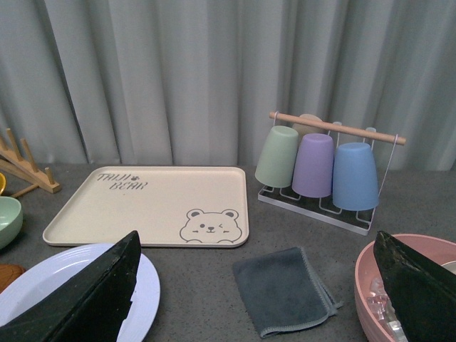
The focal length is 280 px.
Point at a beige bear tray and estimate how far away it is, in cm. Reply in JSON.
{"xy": [178, 206], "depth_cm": 60.7}
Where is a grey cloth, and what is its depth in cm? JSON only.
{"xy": [286, 297], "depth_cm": 40.6}
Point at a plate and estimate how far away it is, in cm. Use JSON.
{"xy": [45, 277], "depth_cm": 41.4}
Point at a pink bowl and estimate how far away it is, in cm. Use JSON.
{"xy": [440, 251], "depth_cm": 38.5}
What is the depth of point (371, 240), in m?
0.519
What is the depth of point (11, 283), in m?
0.431
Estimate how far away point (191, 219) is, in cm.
56.8
